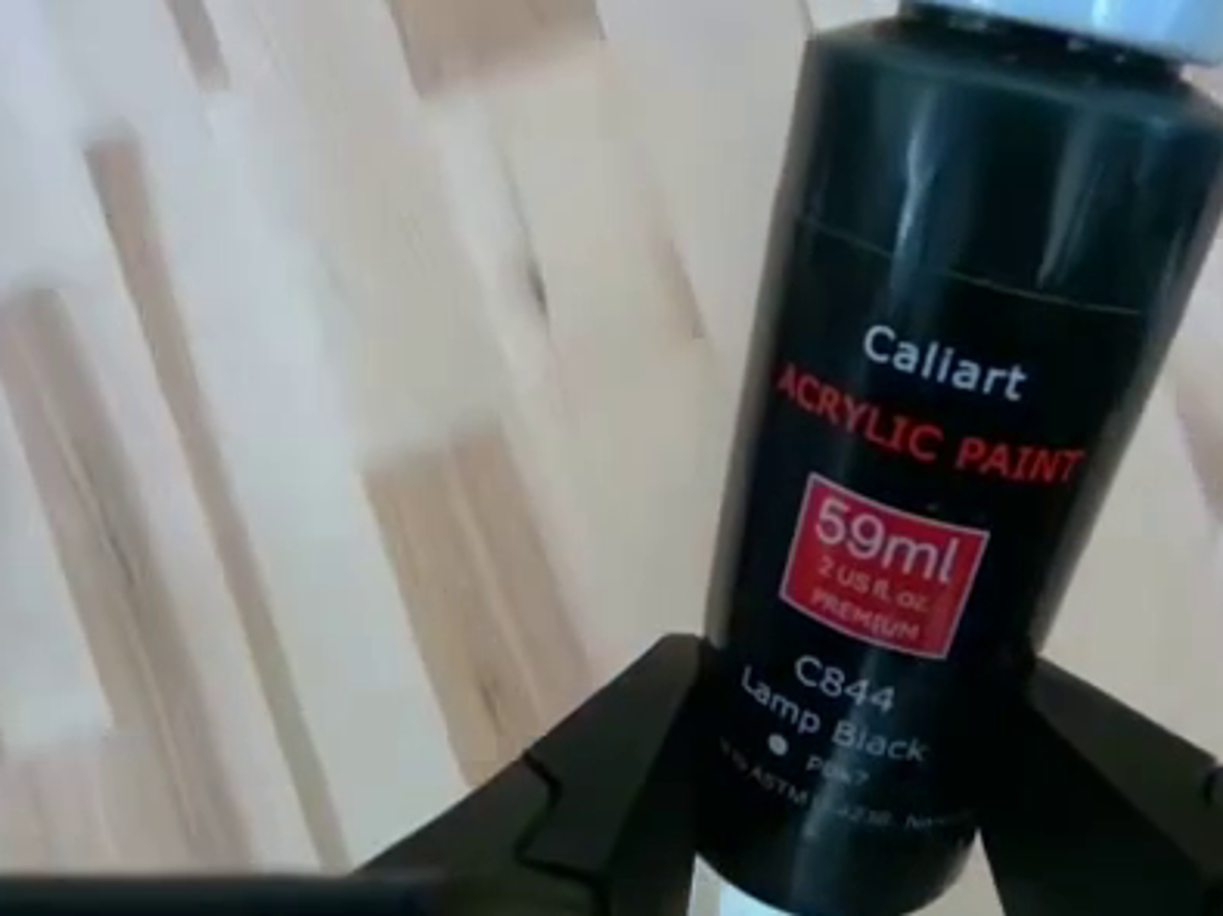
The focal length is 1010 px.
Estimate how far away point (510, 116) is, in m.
0.228
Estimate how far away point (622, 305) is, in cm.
22.5
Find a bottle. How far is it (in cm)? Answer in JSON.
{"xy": [1010, 147], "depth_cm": 6.5}
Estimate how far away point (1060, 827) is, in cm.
8.0
